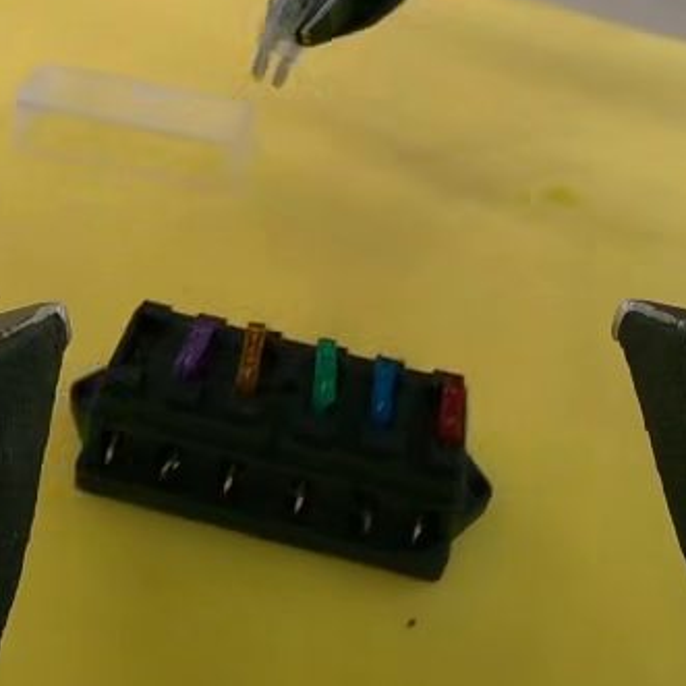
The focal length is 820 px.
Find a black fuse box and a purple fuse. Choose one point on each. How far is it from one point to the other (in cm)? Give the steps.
Black fuse box: at (258, 432), depth ≈ 19.5 cm
Purple fuse: at (189, 363), depth ≈ 20.4 cm
Gap in the image plane ≈ 2.3 cm
Depth gap = 20.4 − 19.5 = 0.9 cm
Straight-line distance = √(gap in the image plane² + depth gap²) = √(2.3² + 0.9²) = 2.5 cm
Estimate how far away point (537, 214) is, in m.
0.337
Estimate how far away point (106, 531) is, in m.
0.195
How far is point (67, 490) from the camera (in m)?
0.203
